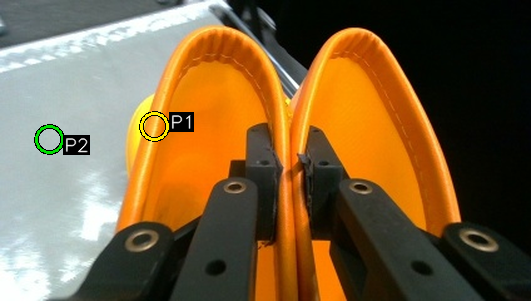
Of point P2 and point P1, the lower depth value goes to point P1.
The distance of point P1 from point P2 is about 446 millimetres.
